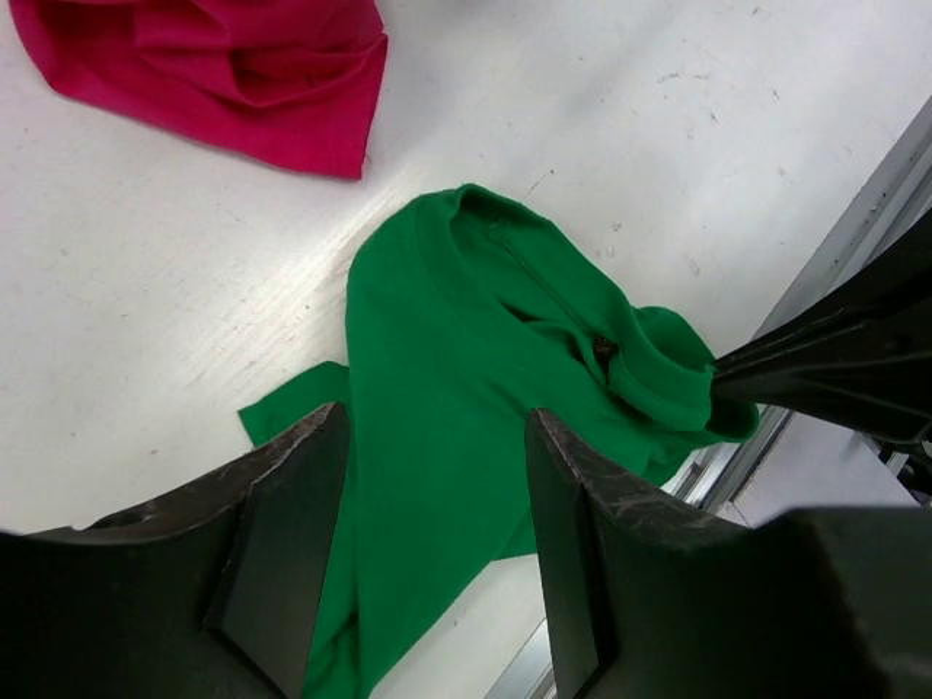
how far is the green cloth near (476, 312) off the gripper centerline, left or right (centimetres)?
1.4cm right.
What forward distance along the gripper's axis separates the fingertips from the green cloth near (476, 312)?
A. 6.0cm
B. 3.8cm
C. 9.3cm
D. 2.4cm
C
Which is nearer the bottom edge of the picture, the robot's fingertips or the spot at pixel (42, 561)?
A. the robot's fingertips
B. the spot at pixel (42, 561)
B
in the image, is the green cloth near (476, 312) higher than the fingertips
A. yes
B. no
A
